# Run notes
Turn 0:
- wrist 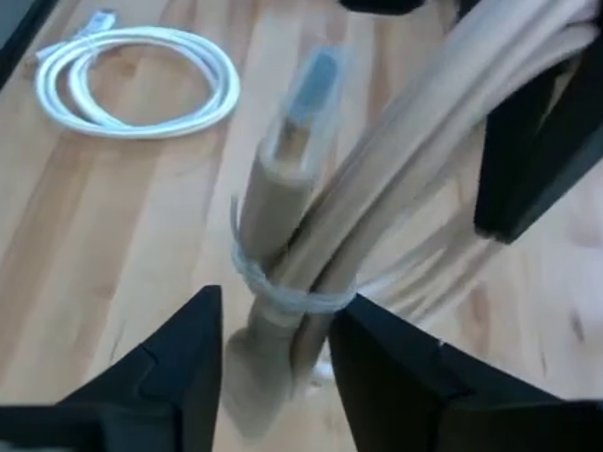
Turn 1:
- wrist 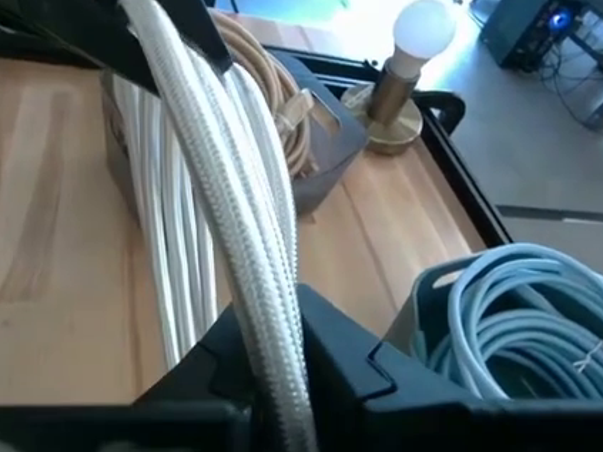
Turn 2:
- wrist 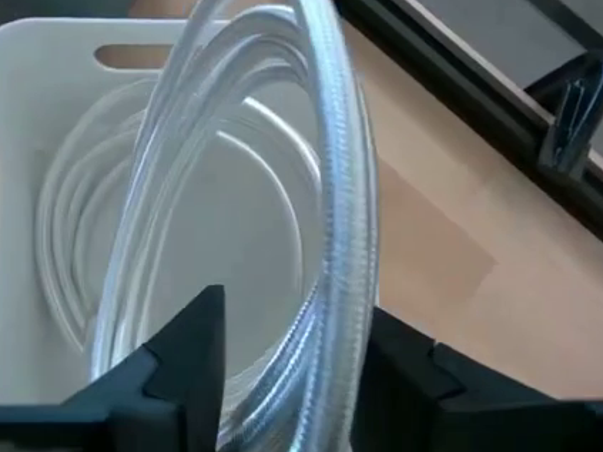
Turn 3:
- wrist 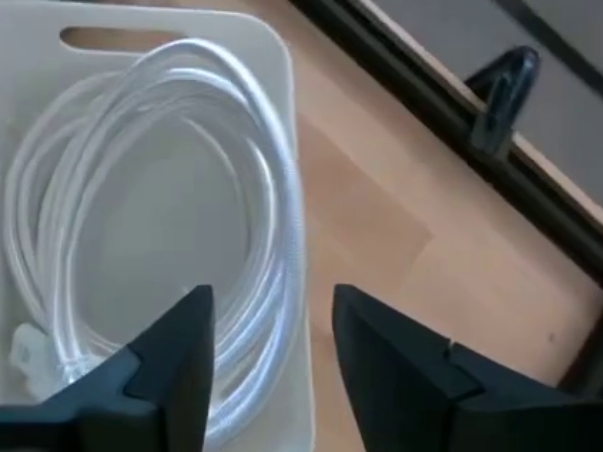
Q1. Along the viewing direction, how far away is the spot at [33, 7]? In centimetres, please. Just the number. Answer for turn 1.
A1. 9.3

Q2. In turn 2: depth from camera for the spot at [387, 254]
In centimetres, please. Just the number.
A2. 25.8

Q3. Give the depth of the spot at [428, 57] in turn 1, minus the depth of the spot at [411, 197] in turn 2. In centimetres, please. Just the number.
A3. 19.9

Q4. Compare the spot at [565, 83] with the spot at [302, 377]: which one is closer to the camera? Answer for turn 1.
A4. spot at [302, 377]

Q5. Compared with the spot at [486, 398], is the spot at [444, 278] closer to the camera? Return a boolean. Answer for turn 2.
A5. False

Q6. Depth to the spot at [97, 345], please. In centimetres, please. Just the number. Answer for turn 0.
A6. 26.2

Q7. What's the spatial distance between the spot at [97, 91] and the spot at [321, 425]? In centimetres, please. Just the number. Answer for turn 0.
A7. 30.4

